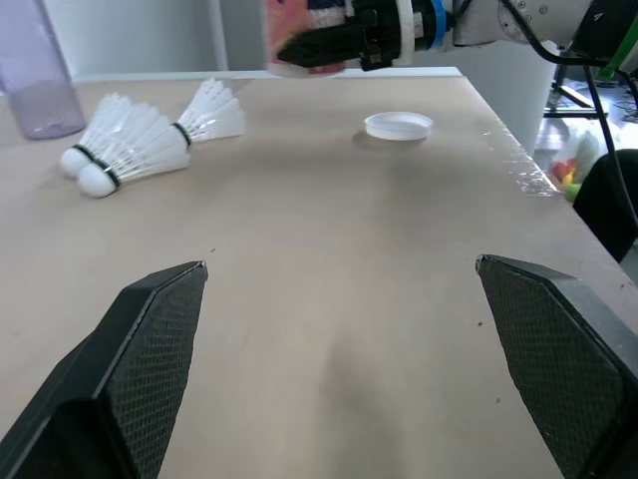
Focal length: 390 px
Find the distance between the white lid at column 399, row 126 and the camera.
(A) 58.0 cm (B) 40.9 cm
(B)
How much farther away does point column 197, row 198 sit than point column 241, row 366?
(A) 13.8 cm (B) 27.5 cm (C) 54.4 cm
(A)
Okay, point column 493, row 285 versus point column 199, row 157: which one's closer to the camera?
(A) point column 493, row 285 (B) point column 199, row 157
(A)
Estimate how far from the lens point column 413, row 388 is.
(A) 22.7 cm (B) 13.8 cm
(B)
